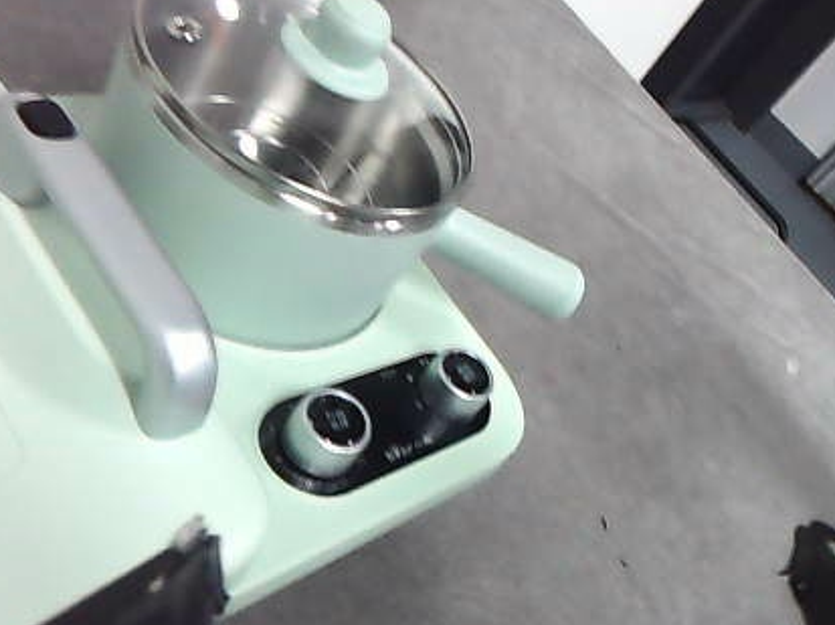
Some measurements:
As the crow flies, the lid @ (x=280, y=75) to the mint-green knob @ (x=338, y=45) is 3.0cm.
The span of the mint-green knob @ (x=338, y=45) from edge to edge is 4.4cm.
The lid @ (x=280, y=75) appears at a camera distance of 38.9cm.
